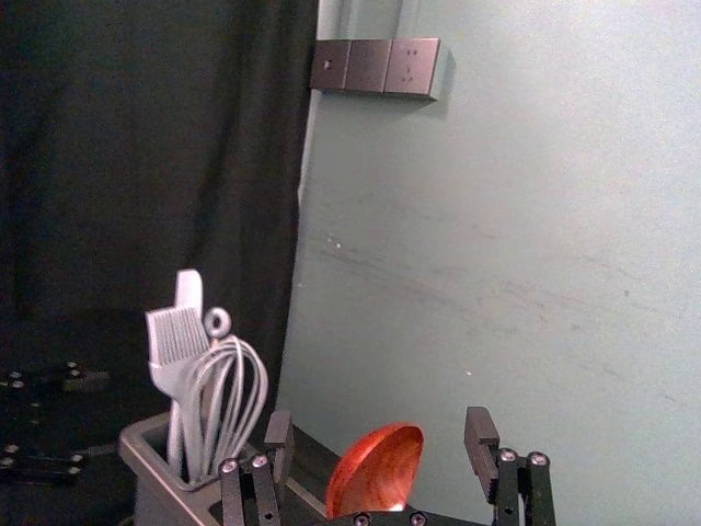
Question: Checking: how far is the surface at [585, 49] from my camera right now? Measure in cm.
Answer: Maybe 58.2 centimetres.

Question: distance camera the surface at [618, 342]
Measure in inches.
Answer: 23.4 inches.

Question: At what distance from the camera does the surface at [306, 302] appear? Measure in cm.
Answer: Estimated at 93.9 centimetres.

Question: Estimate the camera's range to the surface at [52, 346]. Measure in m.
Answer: That's 0.643 metres.

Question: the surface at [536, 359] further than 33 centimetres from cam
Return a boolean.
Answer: True

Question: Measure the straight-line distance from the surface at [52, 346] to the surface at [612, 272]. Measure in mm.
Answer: The distance is about 820 millimetres.

